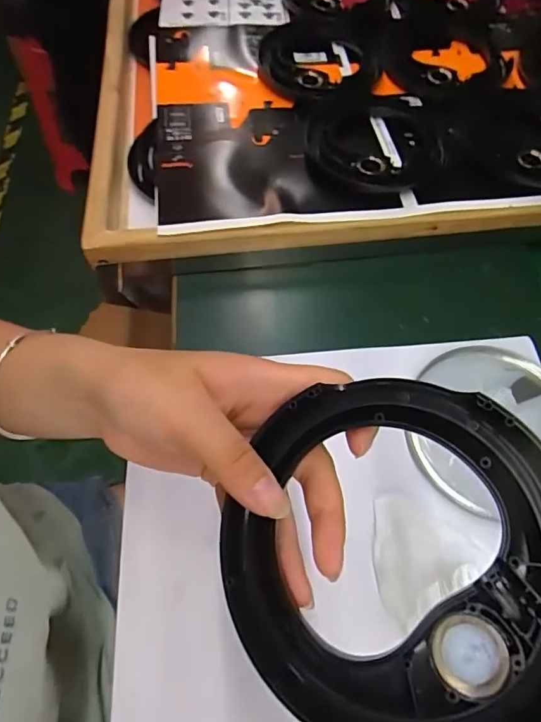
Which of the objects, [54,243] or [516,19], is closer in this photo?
[516,19]

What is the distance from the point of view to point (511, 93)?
0.470 meters

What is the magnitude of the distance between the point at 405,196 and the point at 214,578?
333 millimetres

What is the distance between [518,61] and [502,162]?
6.76 inches

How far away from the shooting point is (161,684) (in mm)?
293

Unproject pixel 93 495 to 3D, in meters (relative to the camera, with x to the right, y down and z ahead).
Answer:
(-0.185, 0.140, 0.520)

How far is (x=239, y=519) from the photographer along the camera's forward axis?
20.7 centimetres

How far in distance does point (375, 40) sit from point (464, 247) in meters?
0.277

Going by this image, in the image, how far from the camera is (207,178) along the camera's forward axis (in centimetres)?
43.1

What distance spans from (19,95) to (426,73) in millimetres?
1628

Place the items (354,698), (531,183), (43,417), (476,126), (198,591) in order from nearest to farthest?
(354,698) < (43,417) < (198,591) < (531,183) < (476,126)

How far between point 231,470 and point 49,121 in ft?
6.468

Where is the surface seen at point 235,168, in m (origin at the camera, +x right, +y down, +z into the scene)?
(-0.032, -0.179, 0.436)

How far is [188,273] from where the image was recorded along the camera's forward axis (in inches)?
17.12

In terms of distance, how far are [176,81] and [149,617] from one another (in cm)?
50.1

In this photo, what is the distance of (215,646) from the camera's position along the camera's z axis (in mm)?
304

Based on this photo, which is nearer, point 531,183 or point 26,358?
point 26,358

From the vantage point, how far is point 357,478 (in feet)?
1.106

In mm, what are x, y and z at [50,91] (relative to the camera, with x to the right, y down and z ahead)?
(-764, -937, 1625)

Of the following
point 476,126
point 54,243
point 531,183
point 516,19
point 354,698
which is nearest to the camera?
point 354,698

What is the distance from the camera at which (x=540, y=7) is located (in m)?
0.552

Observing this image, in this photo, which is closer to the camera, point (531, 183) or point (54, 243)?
point (531, 183)

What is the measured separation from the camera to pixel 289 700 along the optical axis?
0.615 feet
